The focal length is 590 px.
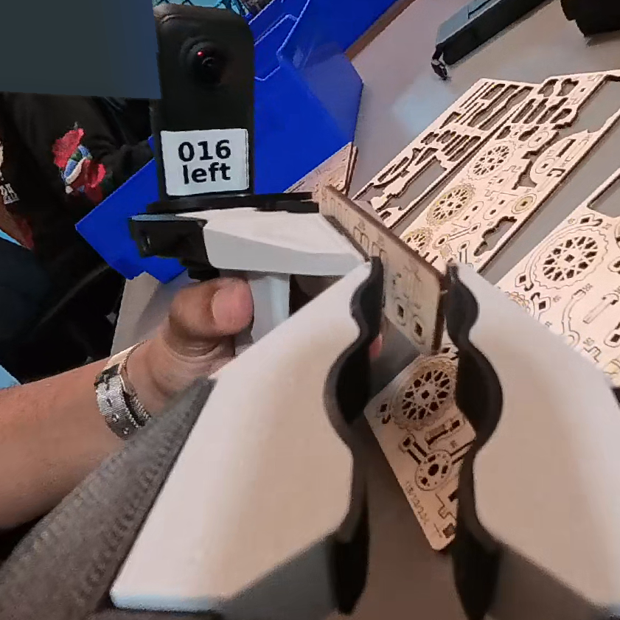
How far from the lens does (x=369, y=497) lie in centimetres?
22.8

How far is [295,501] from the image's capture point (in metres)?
0.076

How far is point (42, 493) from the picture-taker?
1.282 ft

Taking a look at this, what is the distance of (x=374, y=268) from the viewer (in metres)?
0.126

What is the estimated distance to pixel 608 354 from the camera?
0.608 ft

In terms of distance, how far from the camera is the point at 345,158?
1.717 feet
